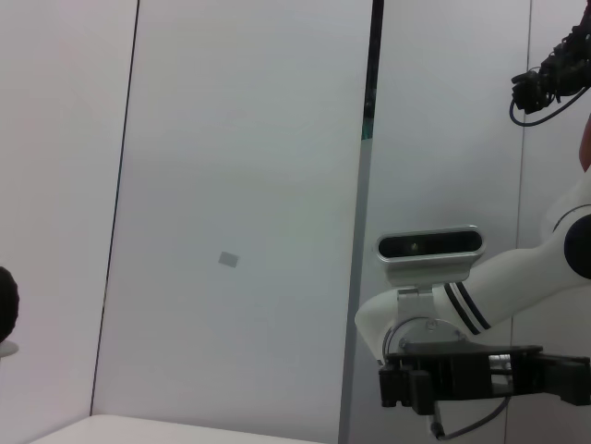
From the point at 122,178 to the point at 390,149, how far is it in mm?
697

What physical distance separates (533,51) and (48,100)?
3.727 feet

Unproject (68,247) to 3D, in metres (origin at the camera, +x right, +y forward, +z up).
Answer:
(-0.305, 0.785, -0.032)

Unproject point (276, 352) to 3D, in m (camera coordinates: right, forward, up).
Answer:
(-0.019, 0.854, -0.195)

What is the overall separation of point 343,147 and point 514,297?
1.216 ft

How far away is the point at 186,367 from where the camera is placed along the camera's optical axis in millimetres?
861

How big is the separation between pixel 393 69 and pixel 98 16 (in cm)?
77.0

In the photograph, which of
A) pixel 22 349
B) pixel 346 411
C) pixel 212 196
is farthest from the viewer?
pixel 346 411

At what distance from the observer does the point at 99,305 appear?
2.840 ft

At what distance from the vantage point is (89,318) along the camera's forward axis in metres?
0.842

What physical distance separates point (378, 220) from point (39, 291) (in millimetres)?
828

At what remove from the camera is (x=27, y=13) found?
26.77 inches

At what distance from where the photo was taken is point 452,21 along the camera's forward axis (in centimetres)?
135.8

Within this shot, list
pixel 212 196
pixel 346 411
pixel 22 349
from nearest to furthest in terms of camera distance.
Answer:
pixel 22 349, pixel 212 196, pixel 346 411

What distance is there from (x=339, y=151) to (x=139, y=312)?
395 mm

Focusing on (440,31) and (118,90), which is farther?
(440,31)

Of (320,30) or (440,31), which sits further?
(440,31)

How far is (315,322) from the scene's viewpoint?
33.55 inches

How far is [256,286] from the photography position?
86.2cm

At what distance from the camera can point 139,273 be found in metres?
0.876

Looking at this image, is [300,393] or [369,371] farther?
[369,371]

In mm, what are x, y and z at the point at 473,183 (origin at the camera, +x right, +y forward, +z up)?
(439, 1350, 98)

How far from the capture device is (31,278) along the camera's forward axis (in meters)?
0.714
